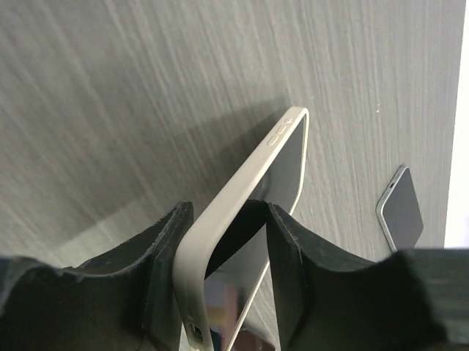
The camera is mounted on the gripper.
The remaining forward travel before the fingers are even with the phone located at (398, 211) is 12 centimetres.
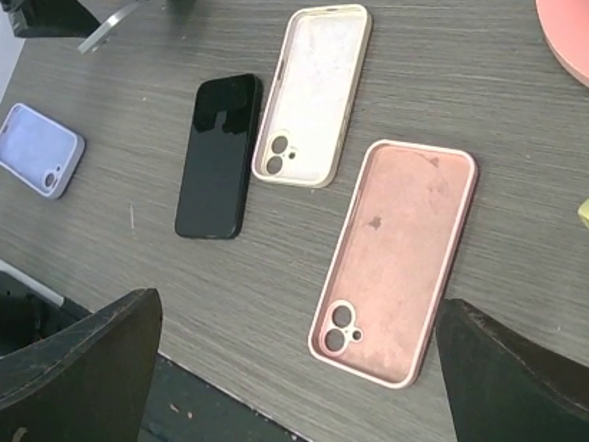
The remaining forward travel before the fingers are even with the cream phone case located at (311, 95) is 31 centimetres.
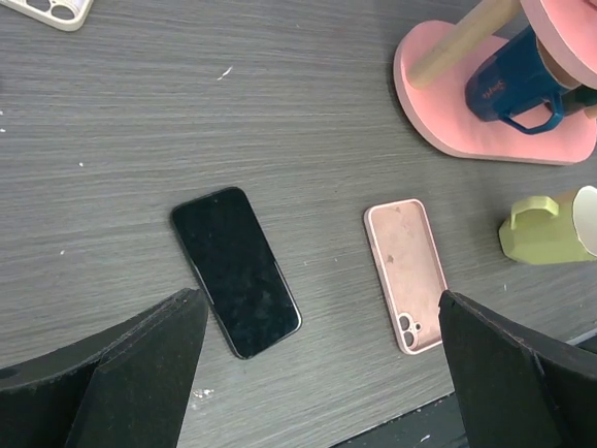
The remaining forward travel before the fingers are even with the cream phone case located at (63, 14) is 28 centimetres.
